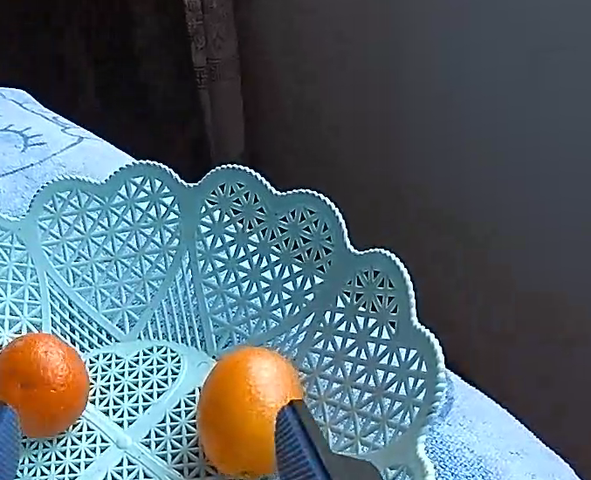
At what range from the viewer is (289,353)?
0.20 m

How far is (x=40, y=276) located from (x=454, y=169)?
0.65 metres

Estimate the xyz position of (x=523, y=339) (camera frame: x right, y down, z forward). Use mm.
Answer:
(350, 138, 747)

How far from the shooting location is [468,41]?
0.62 meters

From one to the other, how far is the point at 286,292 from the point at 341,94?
73.1cm

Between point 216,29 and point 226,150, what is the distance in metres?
0.28

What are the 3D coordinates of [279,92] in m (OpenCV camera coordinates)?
(-0.022, -0.290, 1.036)

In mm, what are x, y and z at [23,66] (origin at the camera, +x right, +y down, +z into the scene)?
(-896, -618, 1602)

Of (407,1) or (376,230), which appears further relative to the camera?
(376,230)

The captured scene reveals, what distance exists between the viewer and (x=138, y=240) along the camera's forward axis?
23.1cm

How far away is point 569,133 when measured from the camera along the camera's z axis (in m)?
0.56

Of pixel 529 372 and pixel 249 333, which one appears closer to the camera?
pixel 249 333

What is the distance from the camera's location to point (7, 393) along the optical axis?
0.17 m

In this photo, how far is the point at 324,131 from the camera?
975mm

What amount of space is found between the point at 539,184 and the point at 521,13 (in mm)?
205

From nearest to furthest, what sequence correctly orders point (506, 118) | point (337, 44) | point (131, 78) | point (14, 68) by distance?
point (506, 118), point (337, 44), point (131, 78), point (14, 68)

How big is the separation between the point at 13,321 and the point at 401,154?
0.71m

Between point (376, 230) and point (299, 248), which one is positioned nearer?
point (299, 248)

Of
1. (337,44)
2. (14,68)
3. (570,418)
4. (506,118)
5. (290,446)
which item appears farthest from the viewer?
(14,68)

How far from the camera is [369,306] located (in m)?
0.18

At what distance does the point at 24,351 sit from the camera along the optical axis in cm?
17.4

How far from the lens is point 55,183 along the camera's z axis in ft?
0.72

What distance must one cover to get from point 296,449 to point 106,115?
127.8 centimetres
